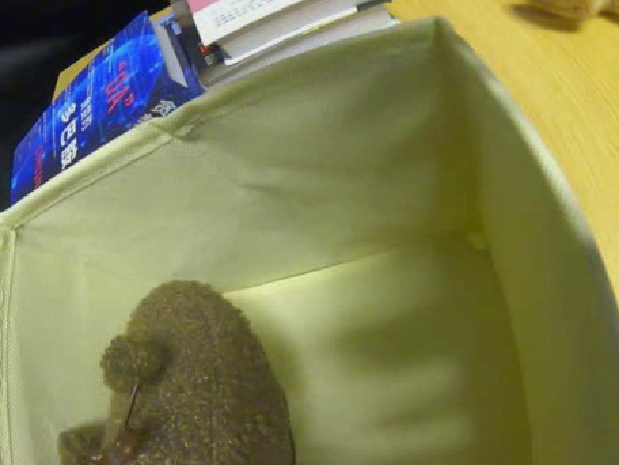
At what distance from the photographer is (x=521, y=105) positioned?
11.39 inches

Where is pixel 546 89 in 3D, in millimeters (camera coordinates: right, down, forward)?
(177, -132, 285)

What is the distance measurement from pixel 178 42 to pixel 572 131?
314 mm

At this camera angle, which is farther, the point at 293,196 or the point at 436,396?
the point at 436,396

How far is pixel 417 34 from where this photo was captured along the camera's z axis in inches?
4.81

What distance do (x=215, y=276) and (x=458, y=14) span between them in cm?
33.9

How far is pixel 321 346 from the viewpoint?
10.94 inches

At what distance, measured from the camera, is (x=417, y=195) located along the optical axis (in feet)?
0.700

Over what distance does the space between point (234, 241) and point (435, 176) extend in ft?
0.350

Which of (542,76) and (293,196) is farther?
(542,76)

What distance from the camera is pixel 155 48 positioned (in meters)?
0.341

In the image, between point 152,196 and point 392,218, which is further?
point 392,218

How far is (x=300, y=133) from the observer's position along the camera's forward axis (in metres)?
0.162

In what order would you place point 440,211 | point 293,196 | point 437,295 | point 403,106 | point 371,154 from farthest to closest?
point 437,295 → point 440,211 → point 293,196 → point 371,154 → point 403,106

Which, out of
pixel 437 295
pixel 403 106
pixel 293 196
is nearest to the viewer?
pixel 403 106

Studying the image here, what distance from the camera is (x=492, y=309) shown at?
0.799 feet

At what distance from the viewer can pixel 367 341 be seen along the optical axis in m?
0.269

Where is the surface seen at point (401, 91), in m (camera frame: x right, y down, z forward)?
(0.032, -0.056, 0.145)

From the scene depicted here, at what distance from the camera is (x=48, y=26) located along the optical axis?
0.556 meters

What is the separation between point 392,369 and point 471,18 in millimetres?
344

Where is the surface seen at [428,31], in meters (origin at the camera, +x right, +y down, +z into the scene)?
(0.037, -0.072, 0.121)

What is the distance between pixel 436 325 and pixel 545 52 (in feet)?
0.878

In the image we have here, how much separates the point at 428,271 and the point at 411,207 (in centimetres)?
6.4
